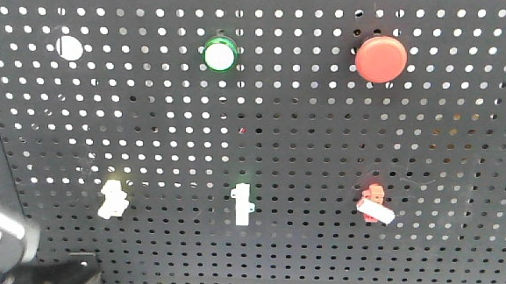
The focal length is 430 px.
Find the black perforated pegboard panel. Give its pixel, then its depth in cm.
(200, 89), 37.5 cm
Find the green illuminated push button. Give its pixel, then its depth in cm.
(220, 53), 34.6 cm
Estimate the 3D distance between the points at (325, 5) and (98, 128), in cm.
23.1
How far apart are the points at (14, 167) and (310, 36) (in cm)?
31.7
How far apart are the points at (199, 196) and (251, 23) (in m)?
0.19
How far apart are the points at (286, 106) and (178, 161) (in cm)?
11.8
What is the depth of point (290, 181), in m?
0.41
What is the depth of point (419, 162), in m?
0.41
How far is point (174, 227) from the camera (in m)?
0.45
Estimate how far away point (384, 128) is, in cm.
38.8
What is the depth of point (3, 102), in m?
0.39
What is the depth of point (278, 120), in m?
0.39
